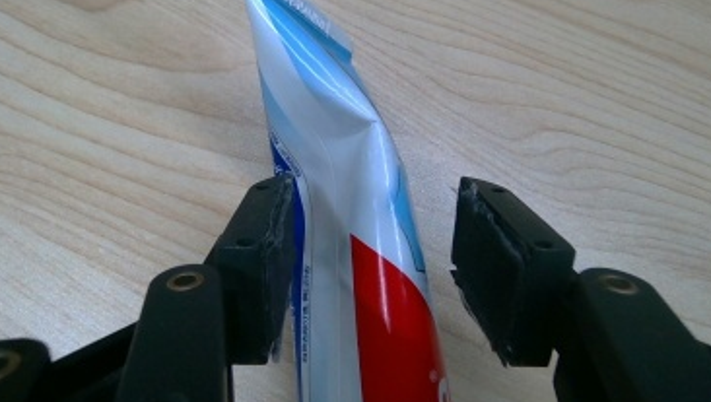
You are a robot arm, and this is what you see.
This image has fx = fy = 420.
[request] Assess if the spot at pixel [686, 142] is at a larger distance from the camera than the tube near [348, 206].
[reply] yep
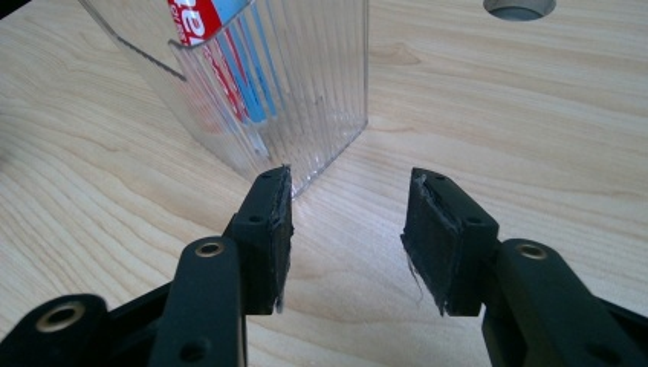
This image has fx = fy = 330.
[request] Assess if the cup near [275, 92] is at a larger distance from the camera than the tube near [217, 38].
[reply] yep
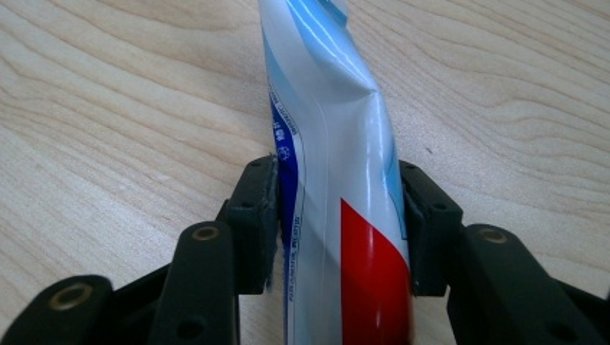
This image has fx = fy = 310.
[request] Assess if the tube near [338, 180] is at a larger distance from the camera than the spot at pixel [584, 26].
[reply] nope
